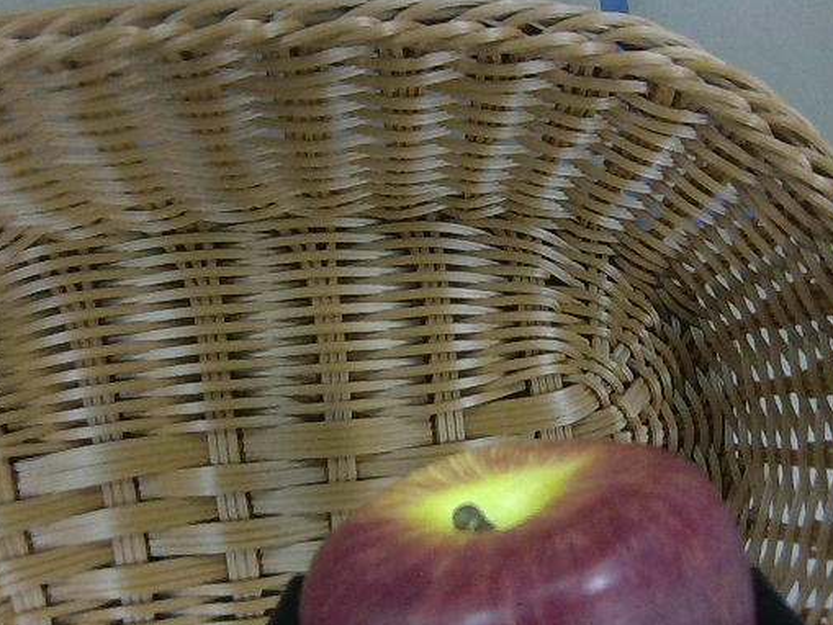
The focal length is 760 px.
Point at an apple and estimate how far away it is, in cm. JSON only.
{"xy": [539, 578], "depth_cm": 11.7}
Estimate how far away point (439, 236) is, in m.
0.243
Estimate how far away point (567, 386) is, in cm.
24.5
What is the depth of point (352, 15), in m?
0.183
